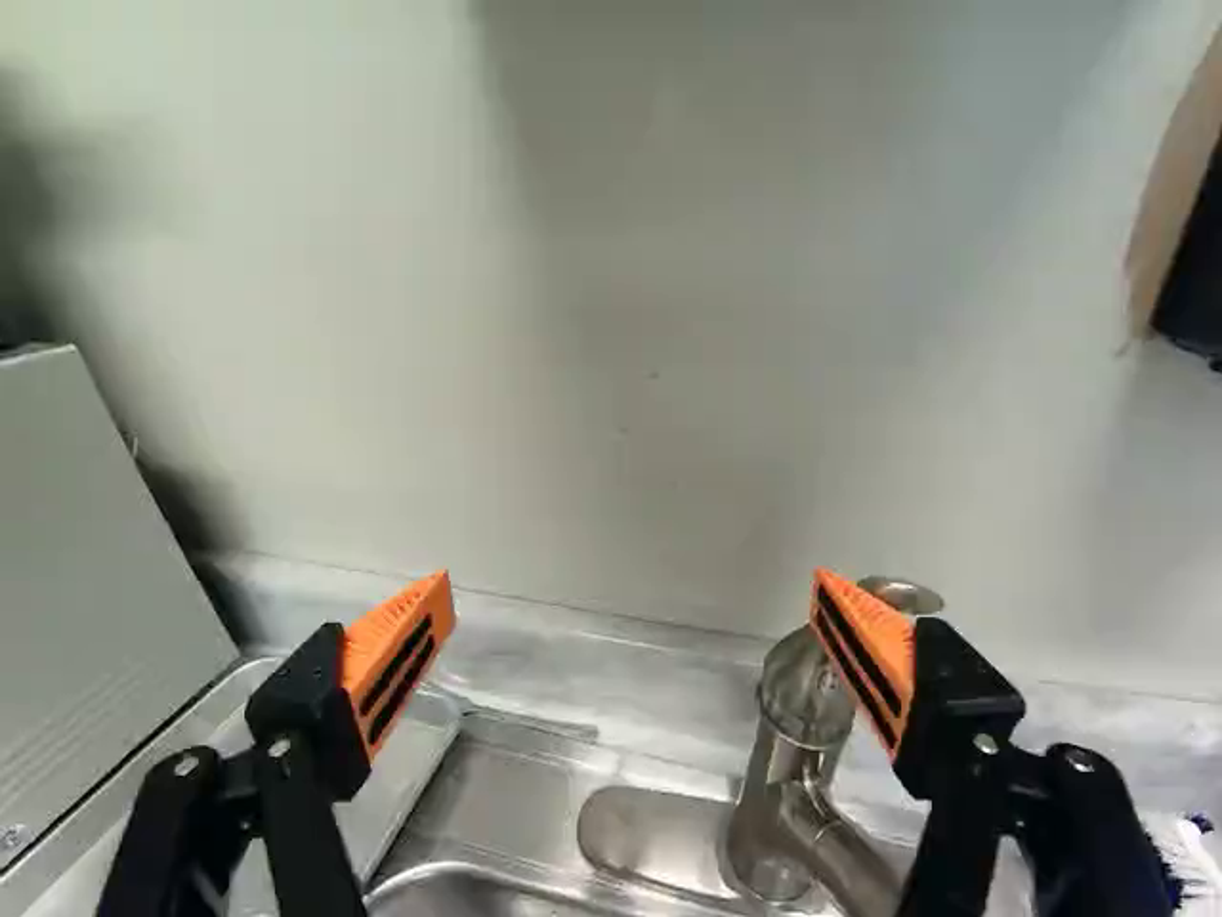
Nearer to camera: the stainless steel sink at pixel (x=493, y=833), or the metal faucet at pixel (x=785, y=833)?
I'd say the metal faucet.
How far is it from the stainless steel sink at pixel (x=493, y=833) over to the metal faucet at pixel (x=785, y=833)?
I get 21.3cm.
